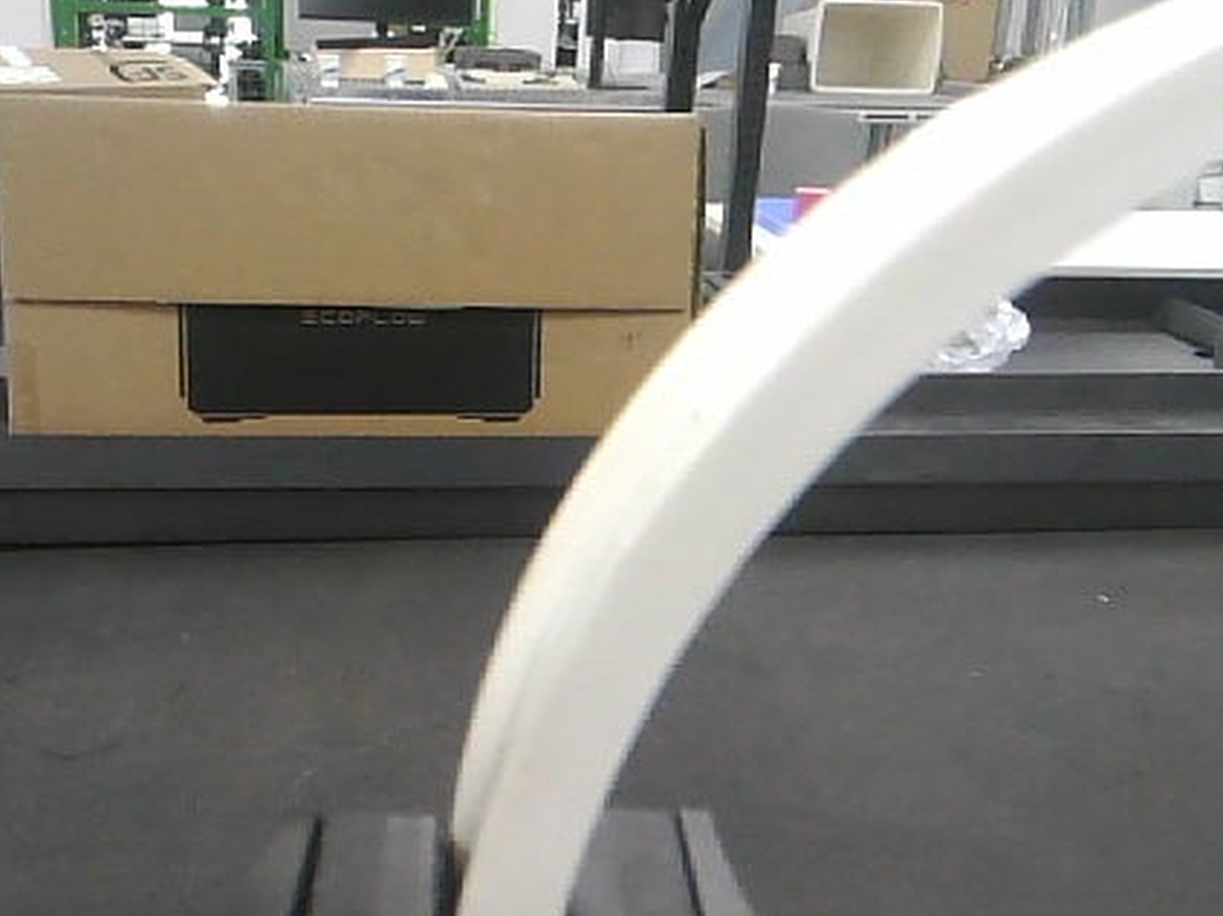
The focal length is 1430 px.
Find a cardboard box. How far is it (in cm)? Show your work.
Position in the image: (250, 273)
Edges: (2, 263), (696, 275)
Size in the image = sqrt((696 - 2)^2 + (275 - 263)^2) = 694 px
Physical size ≈ 45.3 cm
Depth = focal length * physical size / size in the image = 1430 * 45.3 / 694 = 93.3 cm
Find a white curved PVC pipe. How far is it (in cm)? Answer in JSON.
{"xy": [796, 359], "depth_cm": 8.0}
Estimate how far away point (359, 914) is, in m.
0.091
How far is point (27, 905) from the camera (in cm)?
61.1
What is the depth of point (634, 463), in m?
0.086
